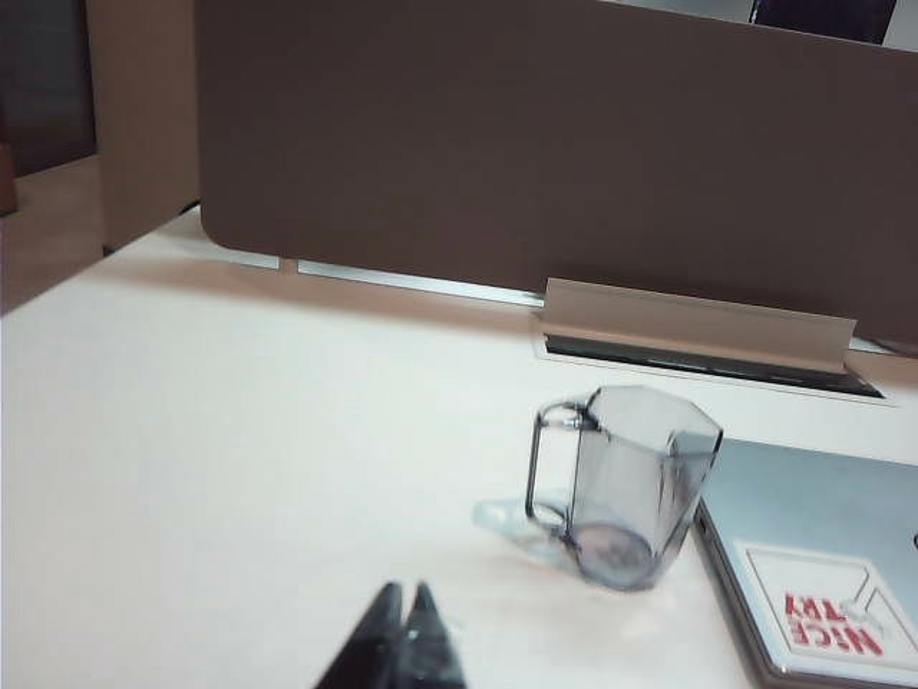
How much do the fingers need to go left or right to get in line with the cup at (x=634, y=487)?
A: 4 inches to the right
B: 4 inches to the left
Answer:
A
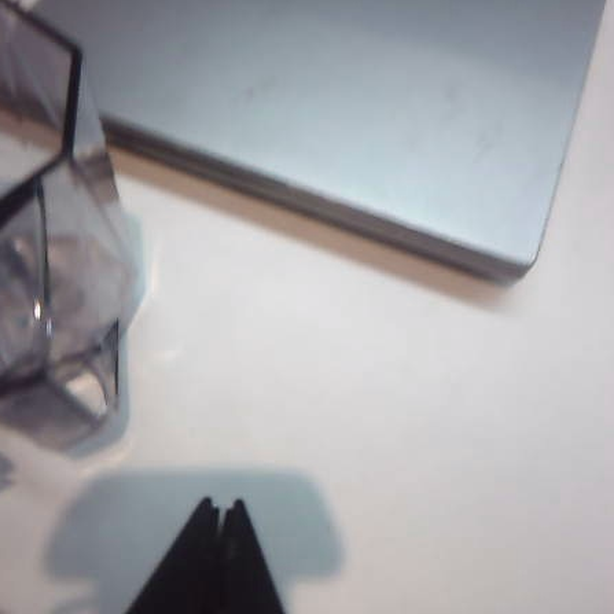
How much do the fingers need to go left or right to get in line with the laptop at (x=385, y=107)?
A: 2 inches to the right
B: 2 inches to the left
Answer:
A
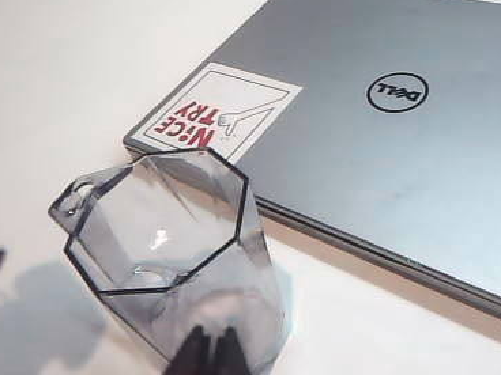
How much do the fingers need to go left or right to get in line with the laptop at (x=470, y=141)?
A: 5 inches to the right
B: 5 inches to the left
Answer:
A
